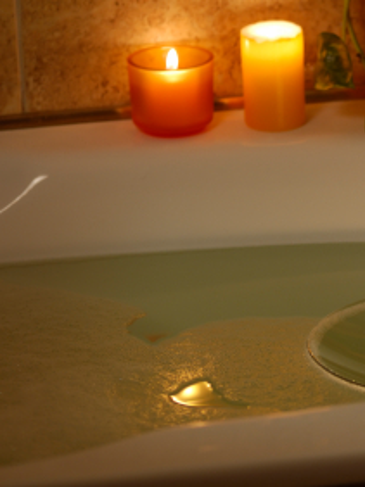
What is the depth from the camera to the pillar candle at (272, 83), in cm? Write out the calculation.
Edges: (271, 20), (273, 131)
Real size across the view: about 8.9 cm
Apparent size = sqrt((273 - 271)^2 + (131 - 20)^2) = 111 px
Focal length: about 3190 px
Depth = focal length * real size / apparent size = 3190 * 8.9 / 111 = 255.8 cm
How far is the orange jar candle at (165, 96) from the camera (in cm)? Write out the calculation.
Edges: (170, 45), (170, 136)
Real size across the view: about 7.3 cm
Apparent size = 136 - 45 = 91 px
Depth = focal length * real size / apparent size = 3190 * 7.3 / 91 = 255.9 cm
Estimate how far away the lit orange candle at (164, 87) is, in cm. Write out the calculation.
Edges: (170, 45), (170, 136)
Real size across the view: about 7.3 cm
Apparent size = 136 - 45 = 91 px
Depth = focal length * real size / apparent size = 3190 * 7.3 / 91 = 255.9 cm
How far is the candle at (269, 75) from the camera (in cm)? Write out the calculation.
Edges: (271, 20), (274, 131)
Real size across the view: about 8.9 cm
Apparent size = sqrt((274 - 271)^2 + (131 - 20)^2) = 111 px
Depth = focal length * real size / apparent size = 3190 * 8.9 / 111 = 255.8 cm
